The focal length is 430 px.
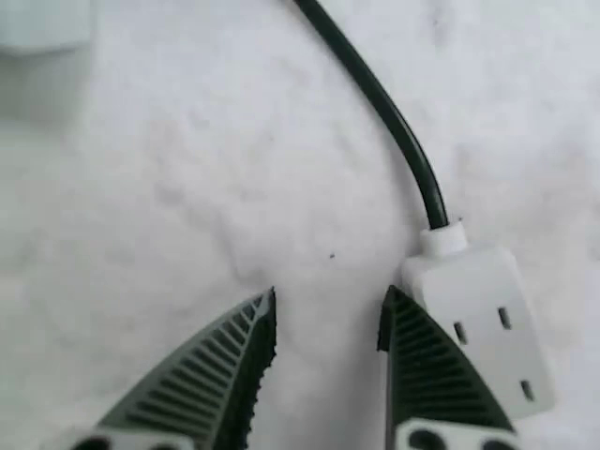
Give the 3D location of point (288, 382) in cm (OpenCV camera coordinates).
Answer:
(-0.1, 5.3, 14.0)

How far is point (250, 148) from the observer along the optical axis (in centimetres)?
12.6

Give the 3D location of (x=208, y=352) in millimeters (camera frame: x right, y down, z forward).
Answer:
(-20, 31, 100)

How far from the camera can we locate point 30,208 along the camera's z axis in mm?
131

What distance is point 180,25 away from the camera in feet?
0.388

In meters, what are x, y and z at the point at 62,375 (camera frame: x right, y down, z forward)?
(-0.077, 0.052, 0.144)

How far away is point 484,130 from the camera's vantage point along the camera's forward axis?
0.398ft

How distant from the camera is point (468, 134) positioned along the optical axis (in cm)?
12.2

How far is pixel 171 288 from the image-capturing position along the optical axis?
0.446 feet

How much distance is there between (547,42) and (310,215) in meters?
0.080

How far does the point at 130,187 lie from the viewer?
12.9cm

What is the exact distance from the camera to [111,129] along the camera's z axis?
0.409ft

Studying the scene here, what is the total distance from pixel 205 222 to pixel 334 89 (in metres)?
0.055

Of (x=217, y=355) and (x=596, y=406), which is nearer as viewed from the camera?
(x=217, y=355)

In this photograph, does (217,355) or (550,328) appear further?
(550,328)

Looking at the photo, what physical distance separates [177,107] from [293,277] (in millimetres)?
62

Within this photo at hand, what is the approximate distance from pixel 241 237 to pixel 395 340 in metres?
0.056

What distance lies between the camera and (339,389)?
143 mm

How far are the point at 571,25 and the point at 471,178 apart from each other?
4.7 cm

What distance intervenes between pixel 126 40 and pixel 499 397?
0.148 m
